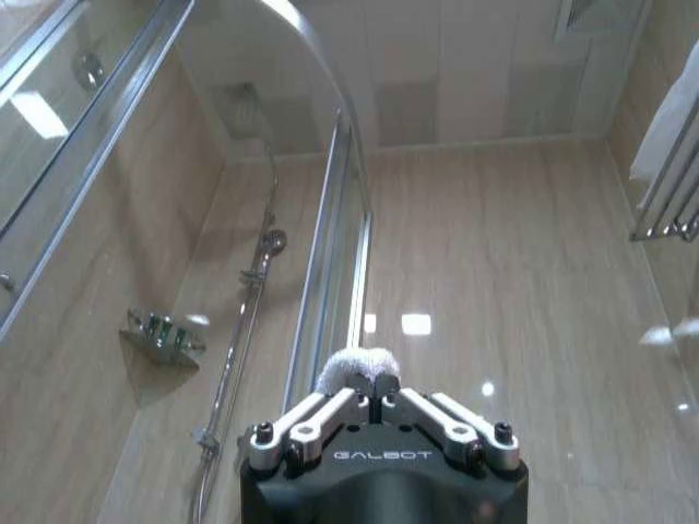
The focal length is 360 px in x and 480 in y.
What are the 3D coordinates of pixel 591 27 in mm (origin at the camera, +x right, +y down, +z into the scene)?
(929, -704, 1376)

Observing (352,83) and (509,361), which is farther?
(352,83)

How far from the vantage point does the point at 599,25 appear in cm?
136.9

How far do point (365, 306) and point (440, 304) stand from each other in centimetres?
30.0

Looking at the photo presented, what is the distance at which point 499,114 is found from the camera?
5.378 ft

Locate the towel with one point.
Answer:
[355,365]

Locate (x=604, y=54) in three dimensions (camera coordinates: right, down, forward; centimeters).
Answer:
(101.4, -64.9, 142.4)

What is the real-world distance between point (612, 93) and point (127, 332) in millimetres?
2119

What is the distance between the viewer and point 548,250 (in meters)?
1.413

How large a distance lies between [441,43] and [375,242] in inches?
27.40

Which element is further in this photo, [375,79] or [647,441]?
[375,79]

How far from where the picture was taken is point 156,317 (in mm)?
1397

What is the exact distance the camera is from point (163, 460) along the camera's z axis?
1.292 metres

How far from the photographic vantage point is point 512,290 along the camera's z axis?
136.5 cm

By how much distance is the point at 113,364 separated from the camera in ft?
4.259

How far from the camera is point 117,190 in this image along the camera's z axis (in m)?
1.299

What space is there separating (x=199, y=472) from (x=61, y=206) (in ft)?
2.801

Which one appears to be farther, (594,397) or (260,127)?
(260,127)
